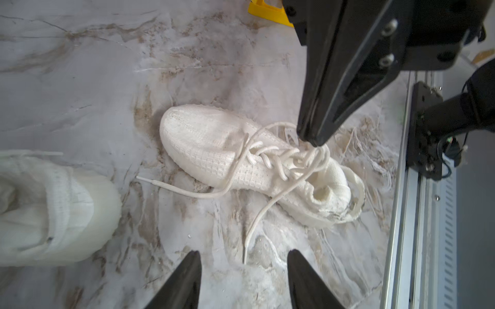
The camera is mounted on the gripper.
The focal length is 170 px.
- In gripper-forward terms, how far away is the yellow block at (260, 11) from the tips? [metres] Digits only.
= 0.311
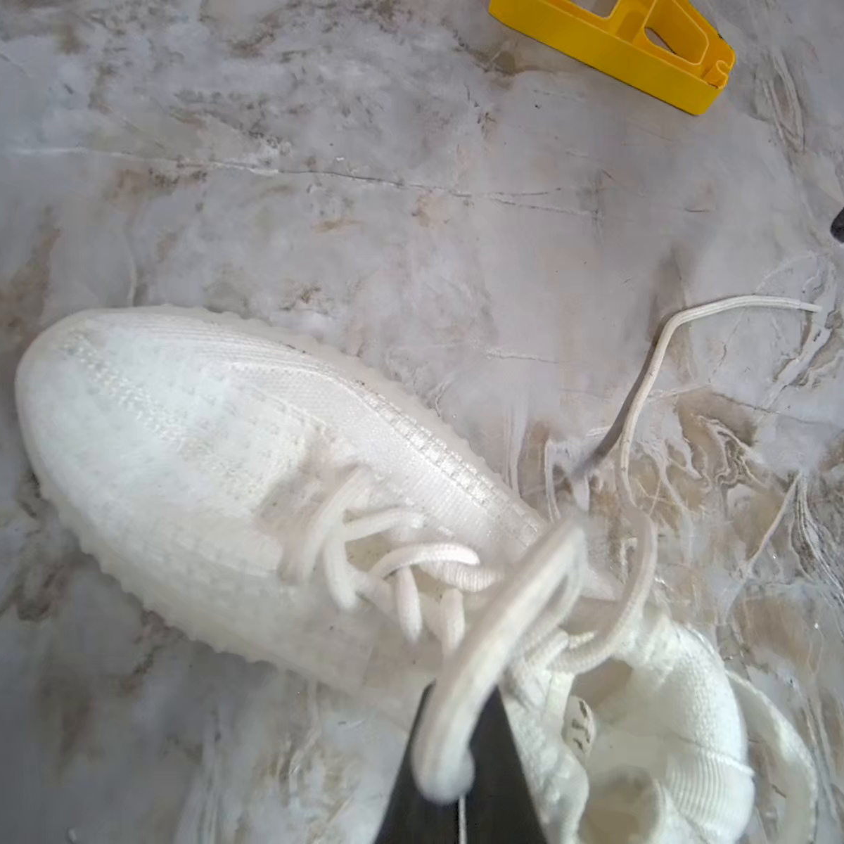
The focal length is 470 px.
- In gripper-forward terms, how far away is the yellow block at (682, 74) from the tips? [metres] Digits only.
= 0.241
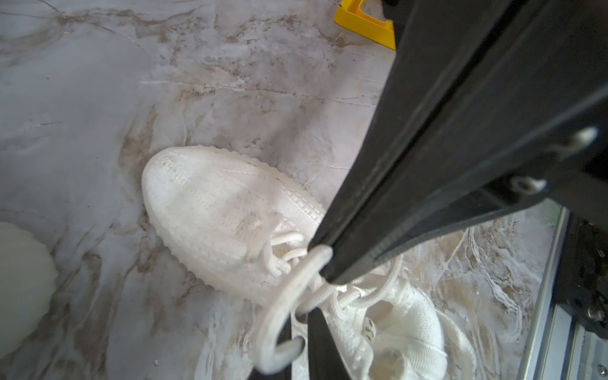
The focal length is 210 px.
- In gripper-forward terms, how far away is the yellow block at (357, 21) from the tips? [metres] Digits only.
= 0.237
